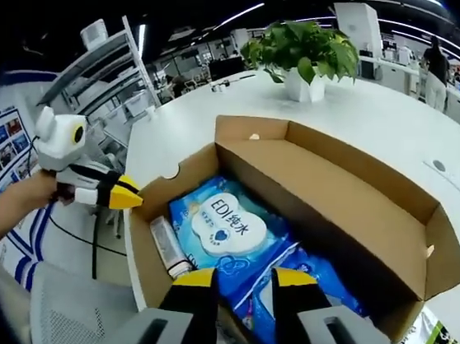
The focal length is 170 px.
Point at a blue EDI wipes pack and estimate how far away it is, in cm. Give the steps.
Position in the image: (225, 232)
Endpoints: (193, 263), (258, 204)
Size in the image = sqrt((258 - 193)**2 + (263 - 204)**2) = 88 px
Real size ~ 10.3 cm
Distance = focal length * real size / size in the image = 170 * 10.3 / 88 = 19.9 cm
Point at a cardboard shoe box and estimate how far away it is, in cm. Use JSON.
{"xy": [381, 216], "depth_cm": 13.6}
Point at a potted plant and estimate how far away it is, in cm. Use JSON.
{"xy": [298, 52], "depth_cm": 34.0}
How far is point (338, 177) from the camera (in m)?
0.200
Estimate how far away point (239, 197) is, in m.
0.236
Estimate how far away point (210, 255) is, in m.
0.177
